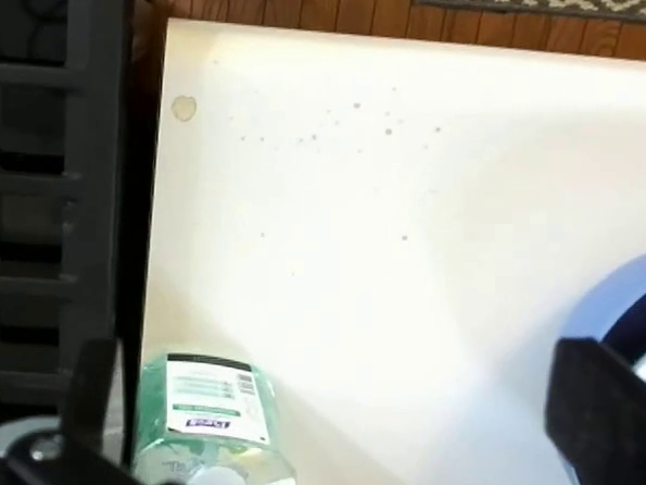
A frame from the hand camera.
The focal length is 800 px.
1. What's the camera's distance to the surface at (553, 408), in cm? Return JSON.
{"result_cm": 16.8}
2. If I drew a straight line from the surface at (114, 138) to the surface at (130, 88), how long would it be, in cm? Return JSON.
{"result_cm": 4.5}
3. What's the depth to the surface at (130, 88), in cm? Return JSON.
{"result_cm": 39.9}
4. Checking: how far is the surface at (331, 216) from my camera right now, in cm? Return JSON.
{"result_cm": 42.7}
5. Calculate the distance from the surface at (78, 9) to the surface at (153, 174). Measure in cm. Return JSON.
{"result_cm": 9.3}
6. Is the surface at (78, 9) at less than 80cm from the camera? Return JSON.
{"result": true}
7. Depth to the surface at (389, 129), please. Measure in cm. Return JSON.
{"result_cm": 41.9}
